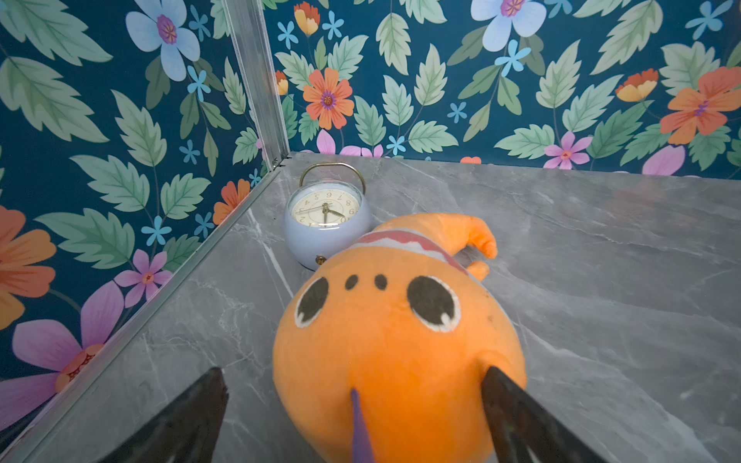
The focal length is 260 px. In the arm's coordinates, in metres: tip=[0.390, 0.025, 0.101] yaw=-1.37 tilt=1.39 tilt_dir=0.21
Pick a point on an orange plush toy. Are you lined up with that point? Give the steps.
Orange plush toy: pixel (397, 341)
Spot straight below the gripper: (358, 379)
Error right in the picture ~ 0.015 m
Error up in the picture ~ 0.007 m
Picture right, in the arm's axes = (cos(yaw), sin(yaw)) = (cos(-1.37), sin(-1.37)) = (0.199, -0.980)
Picture up, in the arm's axes = (-sin(yaw), cos(yaw)) = (0.980, 0.199)
Move = error right * picture right + error up * picture up = 0.015 * (0.199, -0.980) + 0.007 * (0.980, 0.199) = (0.010, -0.013) m
Target = tip + move = (0.390, 0.025) + (0.010, -0.013) = (0.400, 0.012) m
Length of the move = sqrt(0.010**2 + (-0.013)**2) = 0.016 m
Lined up (within 0.02 m)? 0.016 < 0.02, so yes
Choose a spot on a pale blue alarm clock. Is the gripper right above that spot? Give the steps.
Pale blue alarm clock: pixel (327, 224)
Spot straight below the gripper: (358, 379)
Error right in the picture ~ -0.031 m
Error up in the picture ~ 0.150 m
Picture right, in the arm's axes = (cos(yaw), sin(yaw)) = (cos(-1.37), sin(-1.37)) = (0.199, -0.980)
Picture up, in the arm's axes = (-sin(yaw), cos(yaw)) = (0.980, 0.199)
Move = error right * picture right + error up * picture up = -0.031 * (0.199, -0.980) + 0.150 * (0.980, 0.199) = (0.141, 0.060) m
Target = tip + move = (0.390, 0.025) + (0.141, 0.060) = (0.531, 0.085) m
Length of the move = sqrt(0.141**2 + 0.060**2) = 0.153 m
Lined up (within 0.02 m)? 0.153 >= 0.02, so no
